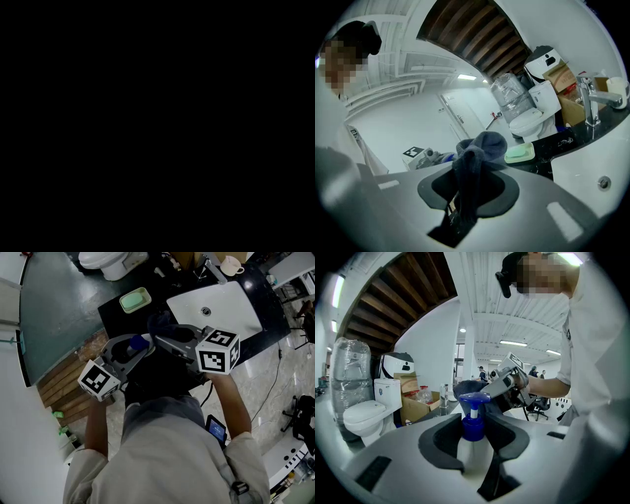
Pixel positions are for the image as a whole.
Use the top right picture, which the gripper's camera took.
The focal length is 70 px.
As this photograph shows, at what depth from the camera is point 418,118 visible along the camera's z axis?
5.162ft

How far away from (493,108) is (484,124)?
1588 millimetres

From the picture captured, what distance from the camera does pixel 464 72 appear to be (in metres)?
2.541

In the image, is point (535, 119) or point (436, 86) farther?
point (436, 86)

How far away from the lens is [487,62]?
1451 mm

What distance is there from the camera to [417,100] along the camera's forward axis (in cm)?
168.7

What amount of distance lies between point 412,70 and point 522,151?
2003 mm

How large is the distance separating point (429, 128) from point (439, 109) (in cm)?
66.1

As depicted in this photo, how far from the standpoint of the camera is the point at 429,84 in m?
2.037

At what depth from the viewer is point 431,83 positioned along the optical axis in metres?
2.047

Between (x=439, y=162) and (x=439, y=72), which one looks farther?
(x=439, y=72)

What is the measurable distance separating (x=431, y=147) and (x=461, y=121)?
45.65 inches

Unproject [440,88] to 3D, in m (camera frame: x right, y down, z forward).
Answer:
(-1.048, -1.197, 2.312)

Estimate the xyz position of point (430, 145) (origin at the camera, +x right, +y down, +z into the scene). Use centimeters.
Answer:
(-91.9, 48.7, 151.6)

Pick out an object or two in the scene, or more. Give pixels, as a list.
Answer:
- cloth [480, 148]

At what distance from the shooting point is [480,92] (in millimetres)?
4051

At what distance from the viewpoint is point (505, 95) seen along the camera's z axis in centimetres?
107.4

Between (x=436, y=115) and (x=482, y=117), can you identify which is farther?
(x=482, y=117)
